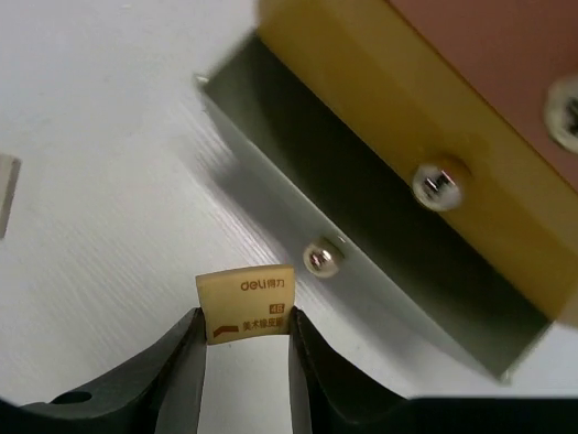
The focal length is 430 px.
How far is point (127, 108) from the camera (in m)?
0.297
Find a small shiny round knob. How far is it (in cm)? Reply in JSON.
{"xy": [324, 258], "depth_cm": 24.2}
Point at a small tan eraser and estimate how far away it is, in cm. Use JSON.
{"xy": [246, 302], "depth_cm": 14.2}
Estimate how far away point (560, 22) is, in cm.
10.2
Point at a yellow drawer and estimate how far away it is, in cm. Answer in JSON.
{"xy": [356, 52], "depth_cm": 15.8}
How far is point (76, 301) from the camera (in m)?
0.293
